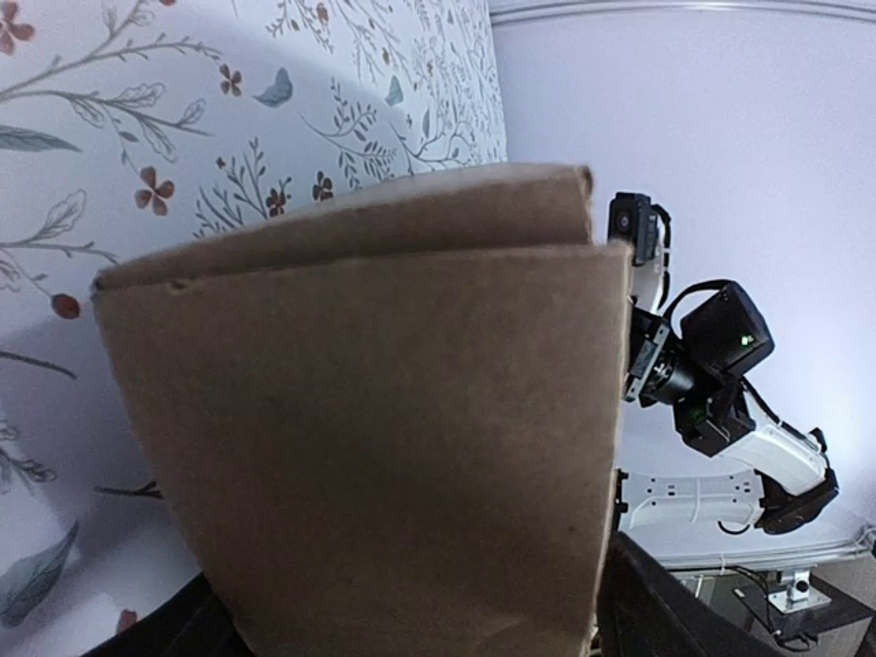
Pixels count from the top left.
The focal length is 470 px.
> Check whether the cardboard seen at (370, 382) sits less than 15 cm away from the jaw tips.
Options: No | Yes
Yes
